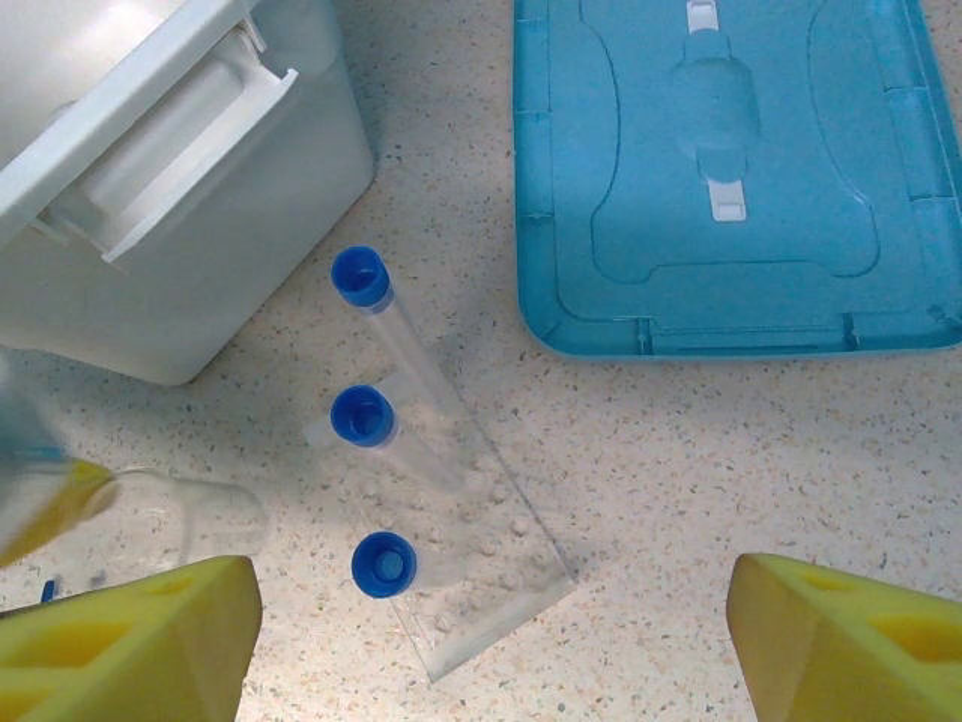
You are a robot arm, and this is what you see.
1. Consider the white bin seen at (185, 151). Is the lid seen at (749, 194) to its right or its left in the image?
right
2. From where the camera sits, is the white bin seen at (185, 151) closer or farther than the lid?
closer
